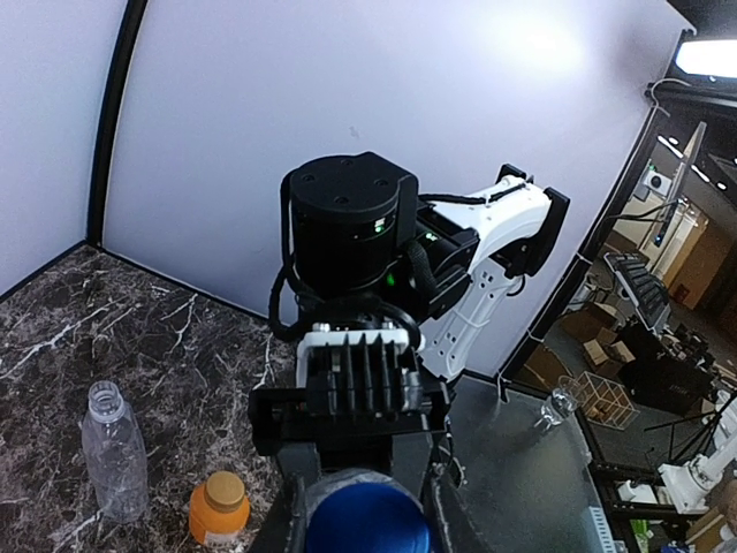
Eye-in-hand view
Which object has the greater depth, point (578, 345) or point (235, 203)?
point (578, 345)
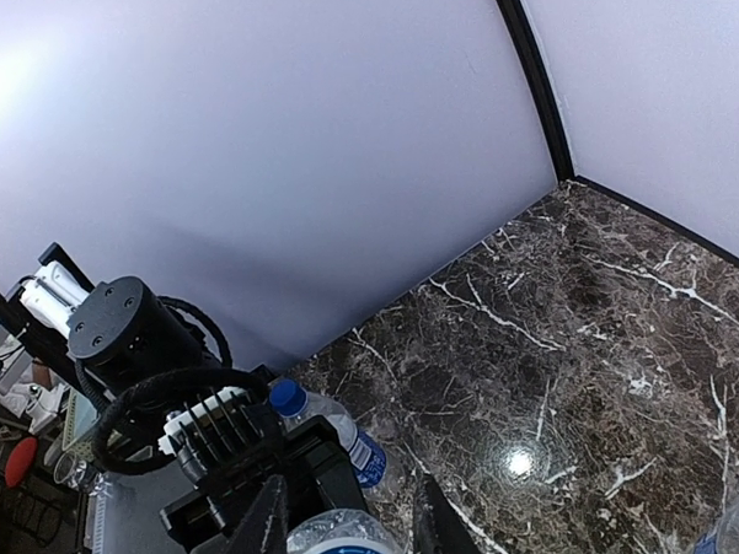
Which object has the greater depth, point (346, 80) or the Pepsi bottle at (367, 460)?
point (346, 80)
